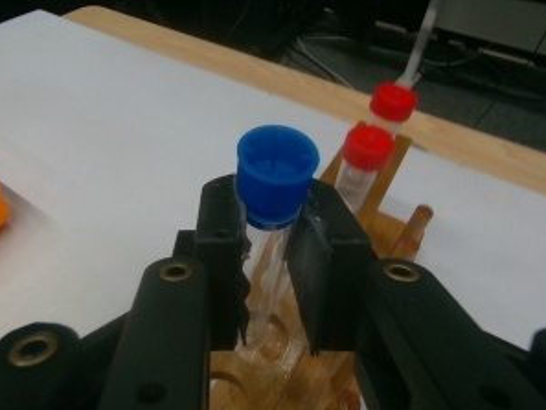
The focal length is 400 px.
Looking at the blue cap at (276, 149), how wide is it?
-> 13 millimeters
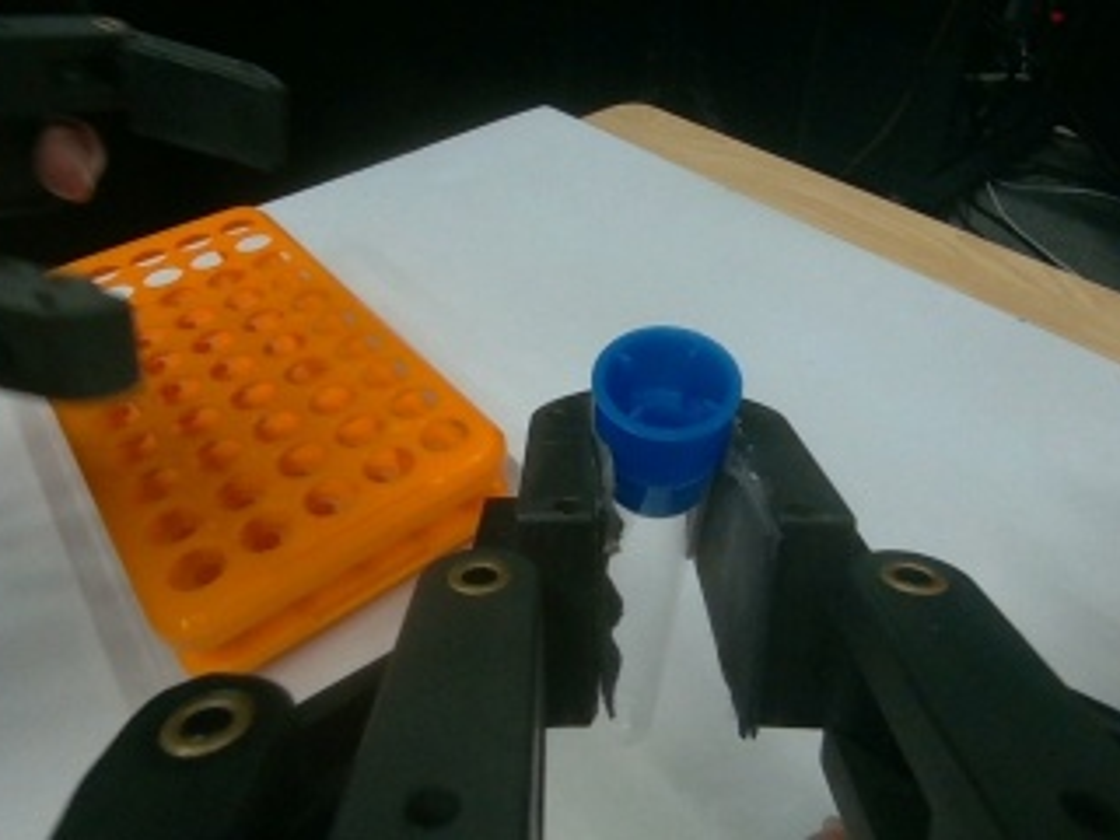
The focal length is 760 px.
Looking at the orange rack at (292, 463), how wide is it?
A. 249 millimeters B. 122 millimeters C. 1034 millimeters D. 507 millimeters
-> B
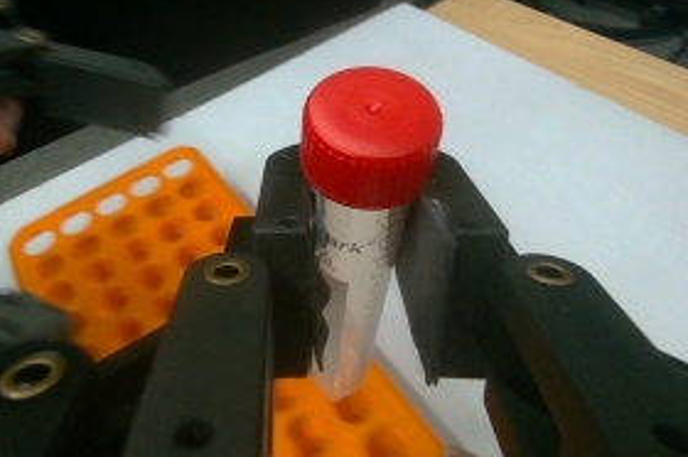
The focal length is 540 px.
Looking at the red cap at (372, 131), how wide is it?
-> 18 millimeters
